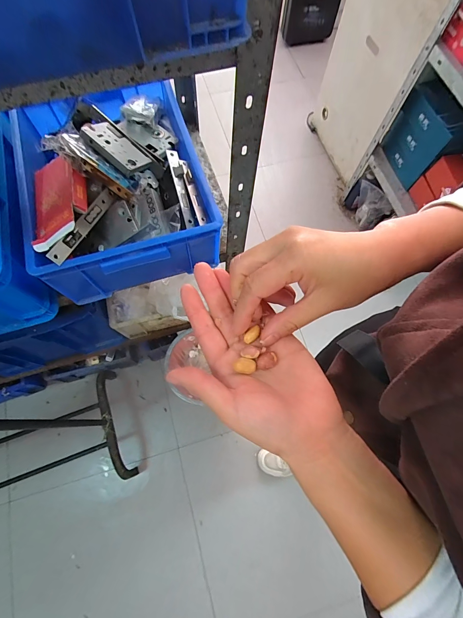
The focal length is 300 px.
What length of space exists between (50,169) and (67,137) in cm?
6.7

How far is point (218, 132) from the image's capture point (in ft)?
1.969

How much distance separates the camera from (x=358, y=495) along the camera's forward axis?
184 mm

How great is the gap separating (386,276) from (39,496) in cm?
125.4

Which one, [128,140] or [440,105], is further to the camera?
[440,105]

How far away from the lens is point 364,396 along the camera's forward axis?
1.025ft

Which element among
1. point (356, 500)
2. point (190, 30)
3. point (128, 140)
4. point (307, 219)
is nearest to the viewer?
point (356, 500)

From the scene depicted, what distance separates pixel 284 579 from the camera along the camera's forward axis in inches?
39.66

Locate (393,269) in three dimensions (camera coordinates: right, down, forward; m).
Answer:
(0.112, -0.027, 0.205)

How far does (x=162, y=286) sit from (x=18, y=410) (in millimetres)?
853

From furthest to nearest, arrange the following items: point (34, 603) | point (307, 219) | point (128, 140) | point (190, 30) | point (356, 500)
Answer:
point (307, 219)
point (34, 603)
point (128, 140)
point (190, 30)
point (356, 500)

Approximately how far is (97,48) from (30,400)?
124.8 cm

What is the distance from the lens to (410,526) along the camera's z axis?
181mm

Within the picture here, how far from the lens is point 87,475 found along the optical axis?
3.382ft

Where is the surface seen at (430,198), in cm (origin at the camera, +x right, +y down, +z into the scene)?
(71.6, -39.7, 107.6)

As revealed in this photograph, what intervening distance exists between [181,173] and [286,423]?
44.8 centimetres

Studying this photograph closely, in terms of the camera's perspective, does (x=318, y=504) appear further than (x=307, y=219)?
No

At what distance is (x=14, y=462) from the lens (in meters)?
1.144

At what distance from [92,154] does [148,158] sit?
9.5 cm

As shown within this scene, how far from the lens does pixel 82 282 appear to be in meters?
0.492

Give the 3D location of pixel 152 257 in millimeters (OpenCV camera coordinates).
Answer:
(-126, -82, 477)

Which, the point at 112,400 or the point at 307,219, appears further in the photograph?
the point at 307,219

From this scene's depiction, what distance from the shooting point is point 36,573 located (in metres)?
0.945
